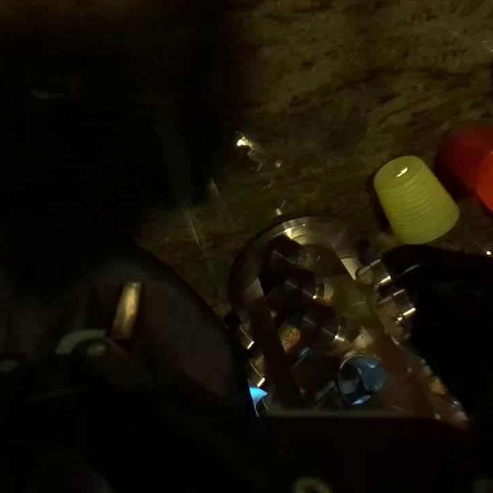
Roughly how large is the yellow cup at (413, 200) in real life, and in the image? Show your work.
Real size ≈ 10.5 cm
Endpoints: (389, 161), (437, 238)
Size in pixels = √((437 - 389)² + (238 - 161)²) = 91 px
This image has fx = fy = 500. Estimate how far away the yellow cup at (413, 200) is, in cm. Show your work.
Distance = focal length × real size / size in pixels = 500 × 10.5 / 91 = 57.7 cm
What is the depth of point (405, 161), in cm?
58.4
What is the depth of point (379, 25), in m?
0.507
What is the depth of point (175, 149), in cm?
55.2
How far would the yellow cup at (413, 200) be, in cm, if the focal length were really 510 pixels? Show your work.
Distance = focal length × real size / size in pixels = 510 × 10.5 / 91 = 58.8 cm
